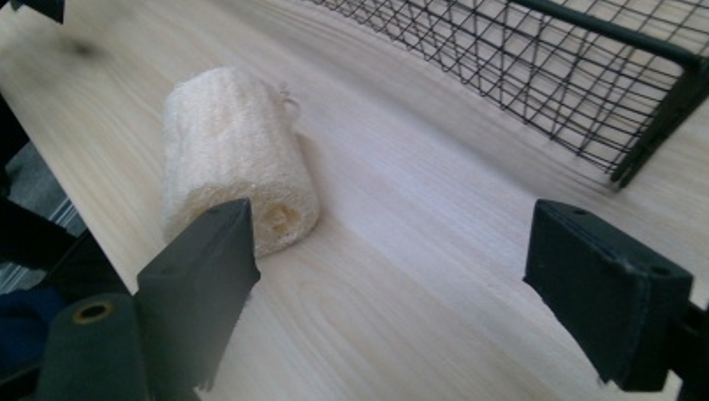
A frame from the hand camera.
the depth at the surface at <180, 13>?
Looks like 30.5cm.
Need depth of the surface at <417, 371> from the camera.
Roughly 15.8cm.
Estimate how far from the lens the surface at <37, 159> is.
Somewhere near 117.0cm.
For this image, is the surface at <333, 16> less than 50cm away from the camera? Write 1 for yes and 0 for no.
1
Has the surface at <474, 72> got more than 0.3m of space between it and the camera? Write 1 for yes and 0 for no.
0
